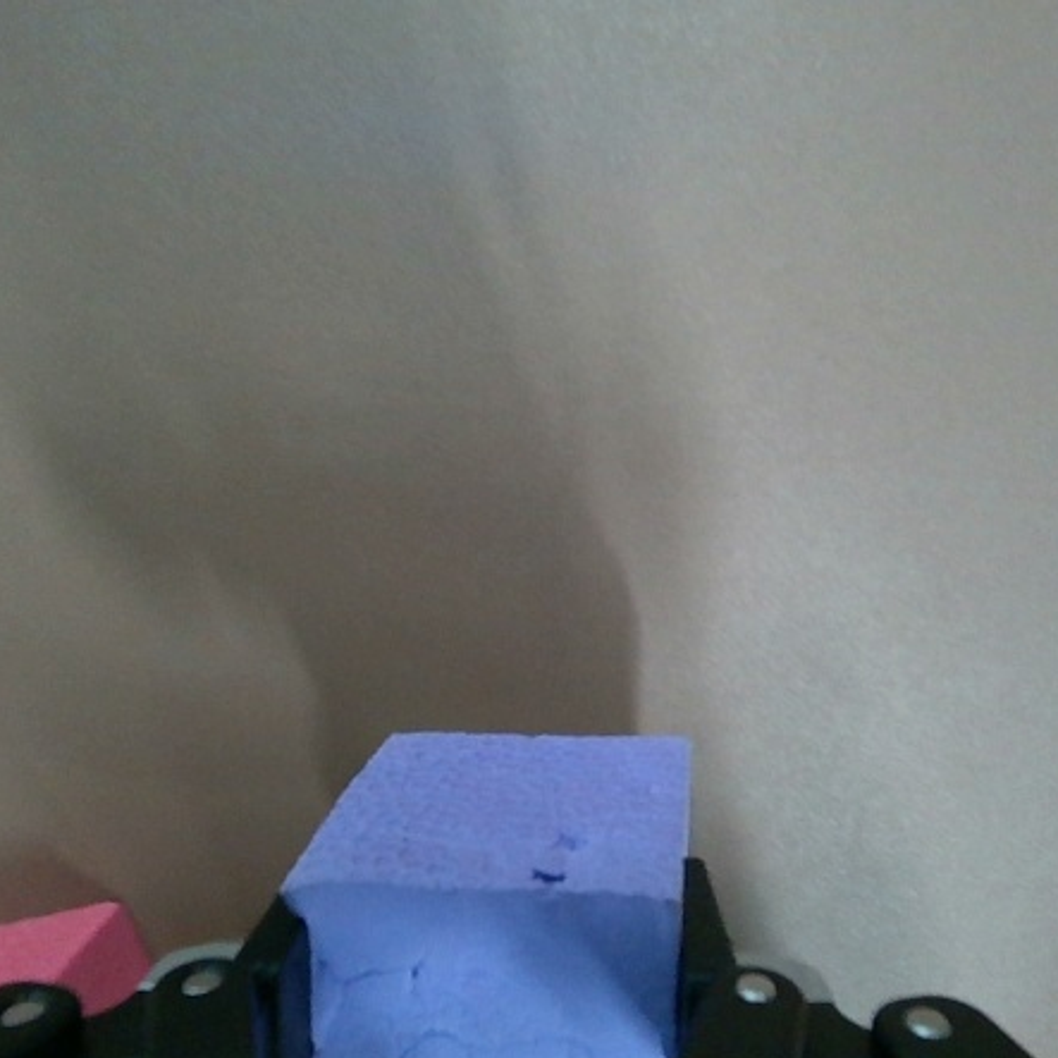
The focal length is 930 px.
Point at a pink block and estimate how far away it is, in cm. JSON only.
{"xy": [84, 949], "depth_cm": 22.1}
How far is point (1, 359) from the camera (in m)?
0.201
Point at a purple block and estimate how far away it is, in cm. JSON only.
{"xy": [488, 889], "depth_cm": 12.5}
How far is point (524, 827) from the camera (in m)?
0.141
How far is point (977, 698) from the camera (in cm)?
20.8
